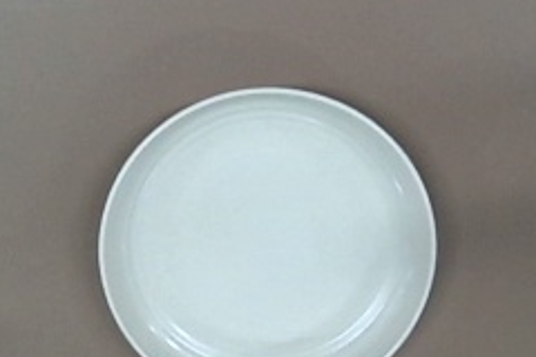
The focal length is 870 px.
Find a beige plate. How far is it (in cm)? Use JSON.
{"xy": [269, 251], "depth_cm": 53.0}
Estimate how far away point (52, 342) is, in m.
0.542
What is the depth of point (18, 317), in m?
0.537
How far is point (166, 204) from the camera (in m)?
0.518
